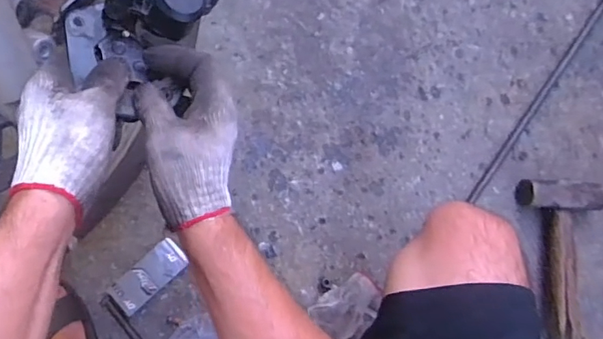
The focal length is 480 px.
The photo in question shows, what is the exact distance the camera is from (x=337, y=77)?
0.84m

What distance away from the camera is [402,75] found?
86.2 centimetres

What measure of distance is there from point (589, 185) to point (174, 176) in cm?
78.6

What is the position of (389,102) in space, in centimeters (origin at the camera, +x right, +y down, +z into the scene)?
(14.6, -11.4, 85.2)

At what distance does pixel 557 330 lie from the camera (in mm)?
843

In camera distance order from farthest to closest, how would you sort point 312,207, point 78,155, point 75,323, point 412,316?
point 312,207 → point 75,323 → point 412,316 → point 78,155

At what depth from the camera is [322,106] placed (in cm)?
83.0

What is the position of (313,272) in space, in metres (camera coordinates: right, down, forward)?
(0.017, 0.171, 0.805)

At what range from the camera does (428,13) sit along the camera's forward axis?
0.88m

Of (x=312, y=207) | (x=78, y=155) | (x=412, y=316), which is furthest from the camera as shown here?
(x=312, y=207)

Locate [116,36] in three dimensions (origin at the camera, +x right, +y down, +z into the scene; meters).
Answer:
(-0.152, -0.108, 0.379)

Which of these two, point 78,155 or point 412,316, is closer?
point 78,155

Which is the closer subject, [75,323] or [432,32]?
[75,323]

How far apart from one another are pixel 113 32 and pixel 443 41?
0.66m

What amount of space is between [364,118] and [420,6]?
8.71 inches

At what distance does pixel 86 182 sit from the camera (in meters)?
0.31

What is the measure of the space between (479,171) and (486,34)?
0.816 ft

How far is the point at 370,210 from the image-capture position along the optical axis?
83.2 centimetres

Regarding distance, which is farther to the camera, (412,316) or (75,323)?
(75,323)

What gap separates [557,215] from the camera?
86.5cm

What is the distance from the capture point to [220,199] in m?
0.36

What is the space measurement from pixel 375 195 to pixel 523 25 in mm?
416

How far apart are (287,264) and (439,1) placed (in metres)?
0.53
